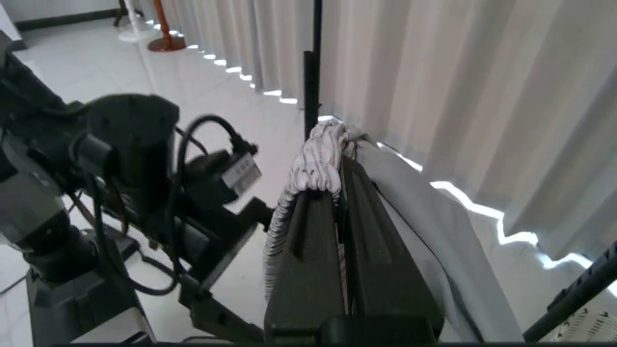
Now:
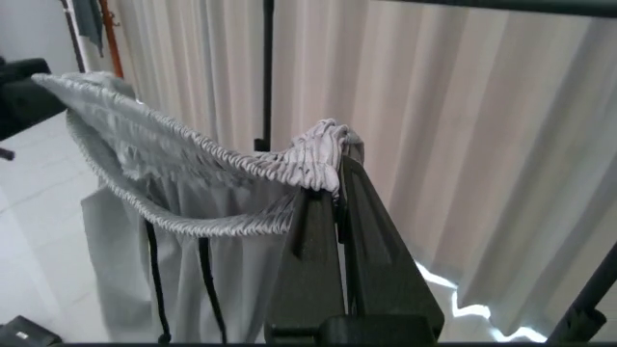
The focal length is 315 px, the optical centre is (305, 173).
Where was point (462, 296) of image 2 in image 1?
[509, 225]
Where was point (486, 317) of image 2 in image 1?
[533, 243]
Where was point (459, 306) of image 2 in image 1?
[506, 235]
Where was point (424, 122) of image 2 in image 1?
[486, 37]
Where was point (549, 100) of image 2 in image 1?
out of view
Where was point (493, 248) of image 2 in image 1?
[550, 174]
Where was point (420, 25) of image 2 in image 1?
out of view
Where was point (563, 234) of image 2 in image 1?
out of view
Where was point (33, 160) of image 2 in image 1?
[90, 95]
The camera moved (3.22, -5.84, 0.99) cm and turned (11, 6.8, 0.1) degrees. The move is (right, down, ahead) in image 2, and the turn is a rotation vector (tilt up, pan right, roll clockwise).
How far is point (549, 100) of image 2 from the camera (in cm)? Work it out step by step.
Match in image 1: out of view, so can't triangulate
Estimated depth: about 90.9 cm
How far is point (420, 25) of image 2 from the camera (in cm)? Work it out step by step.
Match in image 1: out of view, so can't triangulate
Estimated depth: about 114.5 cm
